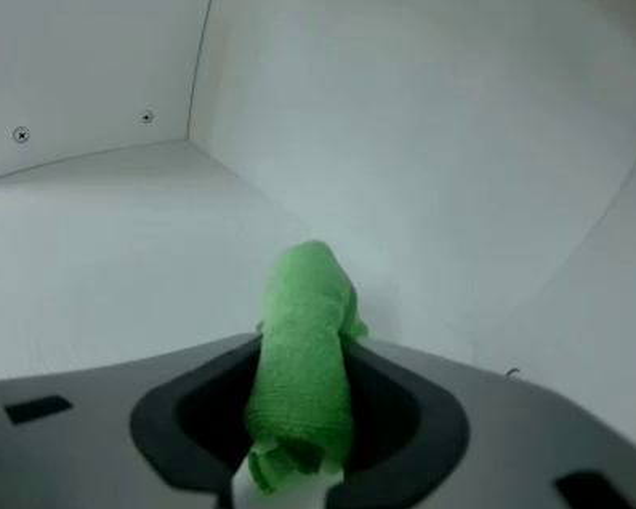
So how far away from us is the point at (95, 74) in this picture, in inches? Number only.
5.2
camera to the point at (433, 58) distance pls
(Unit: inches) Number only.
4.6
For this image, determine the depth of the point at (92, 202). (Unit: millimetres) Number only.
144
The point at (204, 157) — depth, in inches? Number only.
9.8
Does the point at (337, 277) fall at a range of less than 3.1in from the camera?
Nope.
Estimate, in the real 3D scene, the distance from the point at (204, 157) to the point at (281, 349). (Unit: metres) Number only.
0.250
